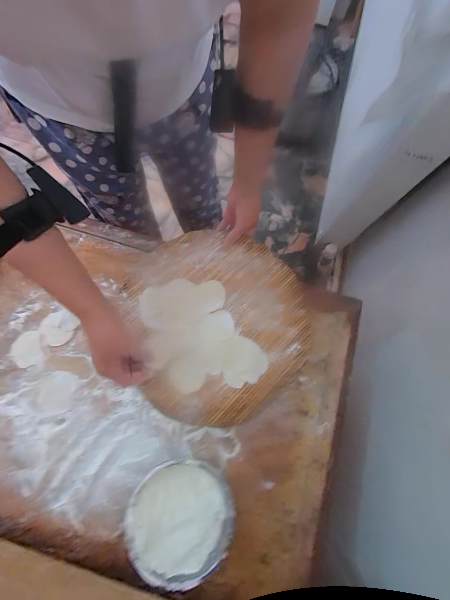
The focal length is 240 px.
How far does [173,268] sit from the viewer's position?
18.98 inches

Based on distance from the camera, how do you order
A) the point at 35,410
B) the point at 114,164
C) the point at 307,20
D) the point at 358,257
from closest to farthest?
the point at 307,20 < the point at 35,410 < the point at 114,164 < the point at 358,257

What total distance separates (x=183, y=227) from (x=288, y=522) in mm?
807

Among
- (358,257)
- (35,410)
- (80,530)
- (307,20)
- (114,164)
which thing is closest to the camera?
(307,20)

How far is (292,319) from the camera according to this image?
458mm

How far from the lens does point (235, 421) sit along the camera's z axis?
41.9 cm

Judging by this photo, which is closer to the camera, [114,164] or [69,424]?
[69,424]

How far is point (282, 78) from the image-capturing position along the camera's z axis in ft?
1.025

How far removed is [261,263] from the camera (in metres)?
0.488

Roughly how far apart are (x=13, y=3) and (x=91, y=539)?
59.3 cm

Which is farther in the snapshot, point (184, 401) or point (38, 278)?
point (184, 401)

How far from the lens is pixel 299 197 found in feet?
4.175

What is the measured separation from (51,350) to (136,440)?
0.221m

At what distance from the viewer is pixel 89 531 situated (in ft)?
1.187

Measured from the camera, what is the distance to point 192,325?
1.493 ft

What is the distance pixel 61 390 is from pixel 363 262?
0.910 meters

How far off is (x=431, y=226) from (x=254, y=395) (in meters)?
0.551

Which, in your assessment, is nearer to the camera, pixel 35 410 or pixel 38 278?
pixel 38 278

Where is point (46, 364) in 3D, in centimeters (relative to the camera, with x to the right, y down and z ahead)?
(-31.7, 11.3, 42.8)

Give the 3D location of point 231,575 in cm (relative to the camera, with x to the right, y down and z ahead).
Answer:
(1.0, 41.2, 37.1)

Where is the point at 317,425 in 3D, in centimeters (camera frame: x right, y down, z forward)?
(16.2, 21.9, 43.4)

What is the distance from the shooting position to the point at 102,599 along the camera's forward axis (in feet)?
0.938

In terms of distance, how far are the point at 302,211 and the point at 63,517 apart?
134.4 cm
